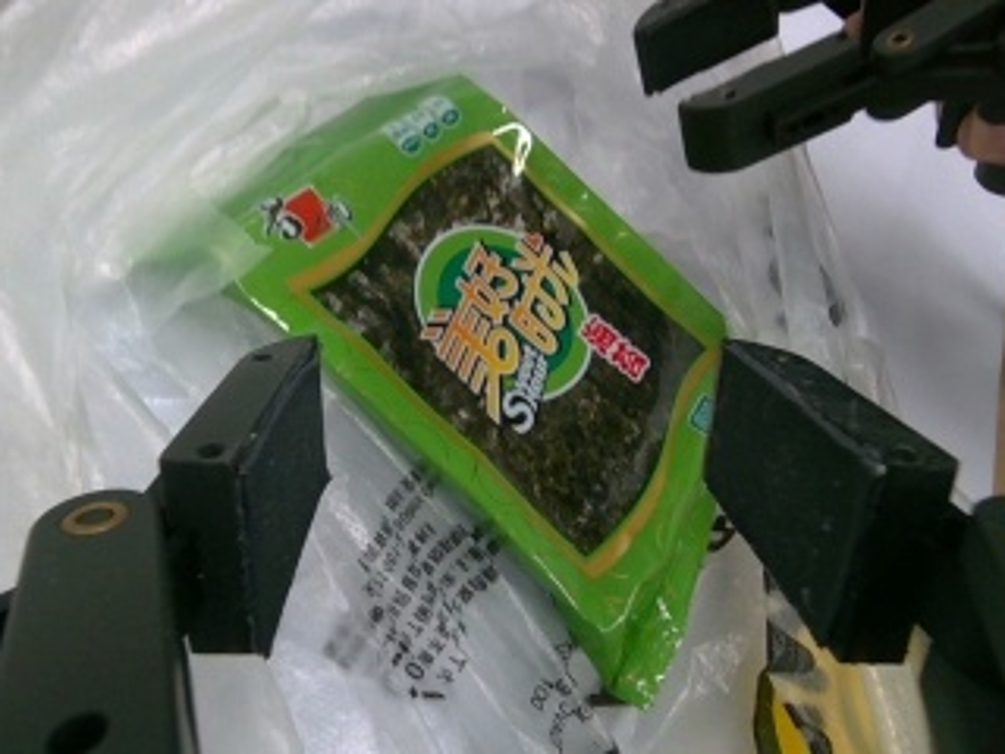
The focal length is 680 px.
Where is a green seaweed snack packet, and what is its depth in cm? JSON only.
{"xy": [519, 337], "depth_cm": 17.3}
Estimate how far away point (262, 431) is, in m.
0.075
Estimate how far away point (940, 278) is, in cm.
30.7
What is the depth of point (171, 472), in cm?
6.9
